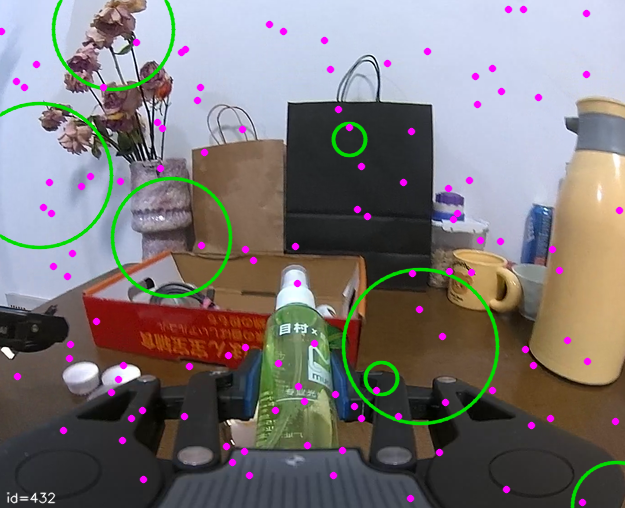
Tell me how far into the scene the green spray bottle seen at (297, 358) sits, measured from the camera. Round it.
Roughly 12 centimetres

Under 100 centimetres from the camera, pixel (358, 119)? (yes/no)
Yes

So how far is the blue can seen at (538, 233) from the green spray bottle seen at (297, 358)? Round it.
Roughly 67 centimetres

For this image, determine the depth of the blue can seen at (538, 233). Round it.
Roughly 59 centimetres

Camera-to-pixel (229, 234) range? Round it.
Roughly 66 centimetres

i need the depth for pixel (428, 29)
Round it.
Roughly 57 centimetres

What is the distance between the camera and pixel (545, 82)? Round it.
Roughly 55 centimetres

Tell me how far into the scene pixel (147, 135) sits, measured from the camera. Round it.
Roughly 65 centimetres

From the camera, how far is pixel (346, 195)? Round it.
Roughly 57 centimetres

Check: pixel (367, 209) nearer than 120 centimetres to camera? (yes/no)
Yes

